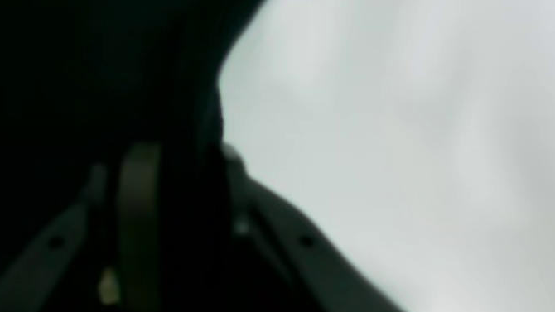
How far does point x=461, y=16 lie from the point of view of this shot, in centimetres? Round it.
It's roughly 18cm from the lens.
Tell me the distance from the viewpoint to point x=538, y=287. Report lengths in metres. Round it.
I'd estimate 0.17m.
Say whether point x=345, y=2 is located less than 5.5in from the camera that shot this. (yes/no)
no
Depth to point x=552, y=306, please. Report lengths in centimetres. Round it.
I'd say 17cm.
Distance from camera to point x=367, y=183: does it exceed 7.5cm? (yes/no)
yes
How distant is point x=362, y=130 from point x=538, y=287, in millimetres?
Close to 80mm.
